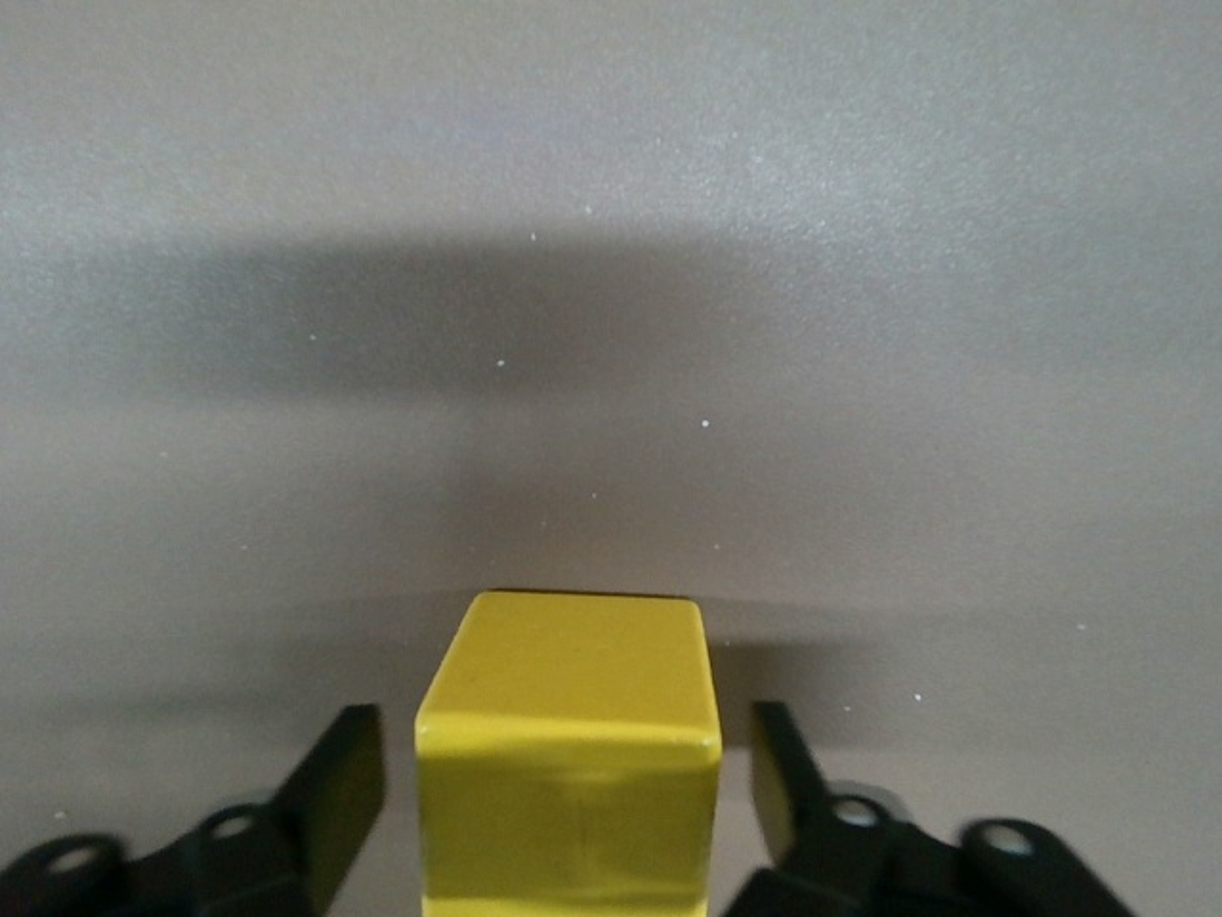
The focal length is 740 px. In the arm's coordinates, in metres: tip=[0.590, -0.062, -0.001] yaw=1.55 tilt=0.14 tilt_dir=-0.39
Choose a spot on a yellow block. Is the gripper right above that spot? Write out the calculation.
Yellow block: at (568, 736)
Where the gripper would land: (567, 730)
Offset right in the image ~ 0.004 m
Offset up in the image ~ 0.025 m
Image right, in the arm's axes = (cos(yaw), sin(yaw)) = (cos(1.55), sin(1.55)) = (0.021, 1.000)
Image up, in the arm's axes = (-sin(yaw), cos(yaw)) = (-1.000, 0.021)
Move = offset right * image right + offset up * image up = 0.004 * (0.021, 1.000) + 0.025 * (-1.000, 0.021) = (-0.025, 0.005) m
Target = tip + move = (0.590, -0.062) + (-0.025, 0.005) = (0.565, -0.057) m
Length of the move = sqrt((-0.025)**2 + 0.005**2) = 0.025 m
Lined up (within 0.02 m)? 0.025 >= 0.02, so no
